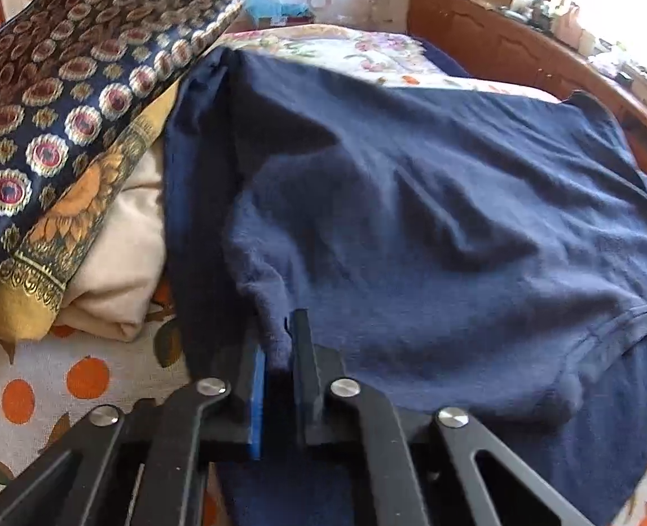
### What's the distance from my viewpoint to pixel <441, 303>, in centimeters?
15.3 centimeters

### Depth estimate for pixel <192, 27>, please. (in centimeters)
14.8 centimeters

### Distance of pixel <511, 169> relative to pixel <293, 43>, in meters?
1.040 meters

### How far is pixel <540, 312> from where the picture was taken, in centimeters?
15.4 centimeters

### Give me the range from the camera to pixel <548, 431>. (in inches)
4.8 inches

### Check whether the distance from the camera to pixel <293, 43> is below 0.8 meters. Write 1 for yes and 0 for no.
0

